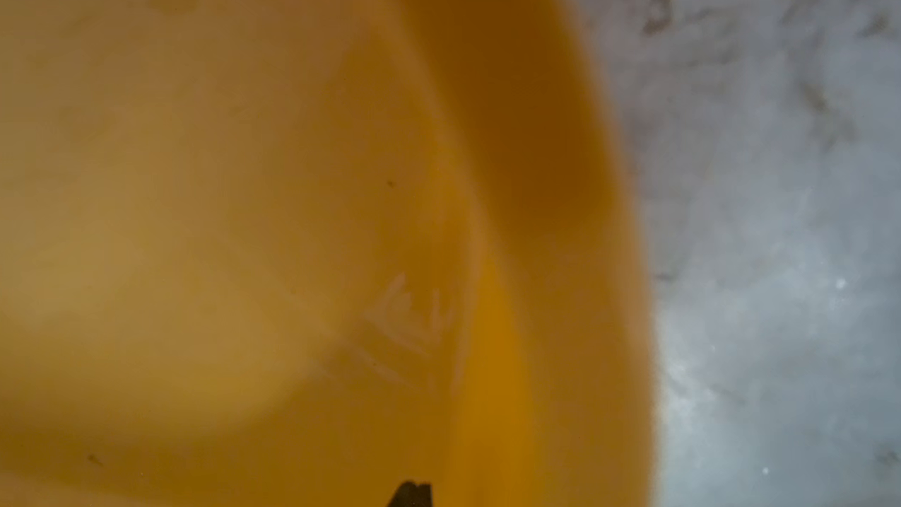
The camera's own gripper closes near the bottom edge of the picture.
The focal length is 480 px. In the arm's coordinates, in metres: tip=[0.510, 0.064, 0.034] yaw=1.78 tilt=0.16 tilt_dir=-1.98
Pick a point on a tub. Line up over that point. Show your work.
Tub: pixel (201, 181)
Where the gripper would land: (512, 450)
Gap right in the image ≈ -0.058 m
Gap up in the image ≈ 0.058 m
Image right, in the arm's axes = (cos(yaw), sin(yaw)) = (cos(1.78), sin(1.78)) = (-0.208, 0.978)
Image up, in the arm's axes = (-sin(yaw), cos(yaw)) = (-0.978, -0.208)
Move = gap right * image right + gap up * image up = -0.058 * (-0.208, 0.978) + 0.058 * (-0.978, -0.208) = (-0.045, -0.069) m
New position = tip + move = (0.510, 0.064) + (-0.045, -0.069) = (0.465, -0.005) m
Distance to move = sqrt((-0.045)^2 + (-0.069)^2) = 0.082 m
Already lined up (within 0.02 m)? 0.082 >= 0.02, so no
